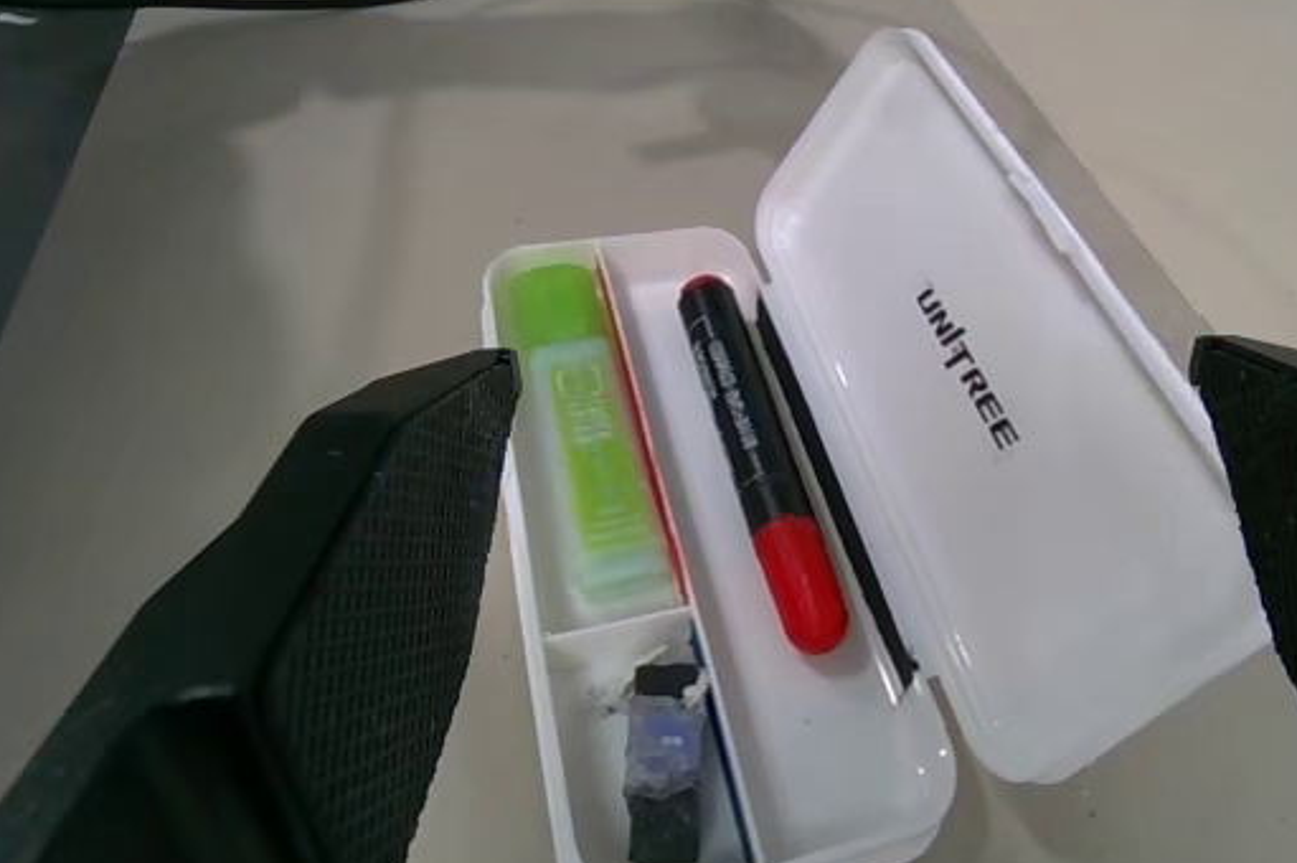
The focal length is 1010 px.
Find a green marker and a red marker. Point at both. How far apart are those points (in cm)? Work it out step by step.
Green marker: at (610, 539), depth ~ 26.3 cm
Red marker: at (785, 531), depth ~ 26.4 cm
Gap in the image plane ~ 4.6 cm
Depth gap = 26.4 - 26.3 = 0.1 cm
Distance = sqrt(gap in the image plane**2 + depth gap**2) = sqrt(4.6**2 + 0.1**2) = 4.6 cm
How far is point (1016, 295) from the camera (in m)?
0.245
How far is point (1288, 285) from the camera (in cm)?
39.5
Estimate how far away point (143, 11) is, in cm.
42.8
